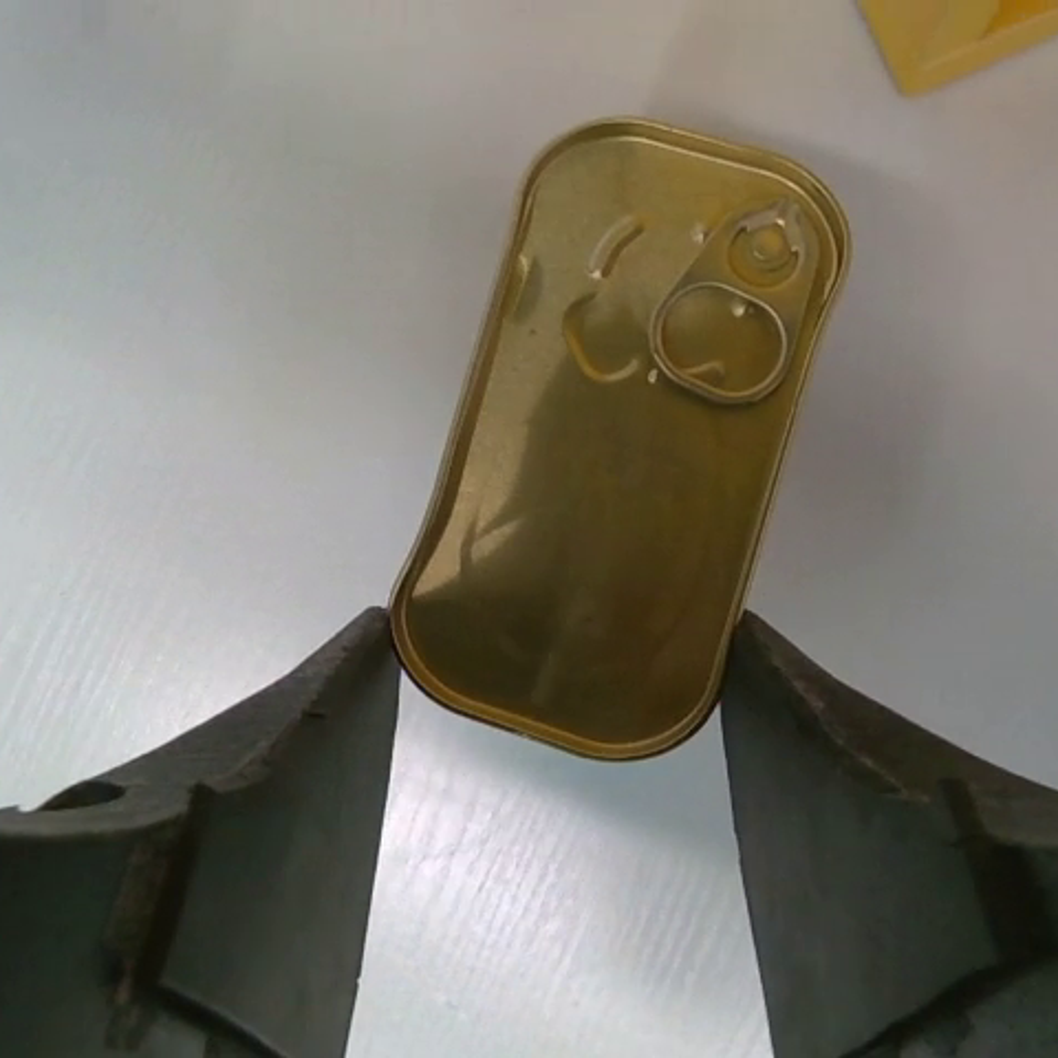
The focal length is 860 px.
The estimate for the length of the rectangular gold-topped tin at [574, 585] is 3.9in.
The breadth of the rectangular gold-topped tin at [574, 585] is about 2.0in.
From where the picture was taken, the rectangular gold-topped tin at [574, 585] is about 5.3in away.
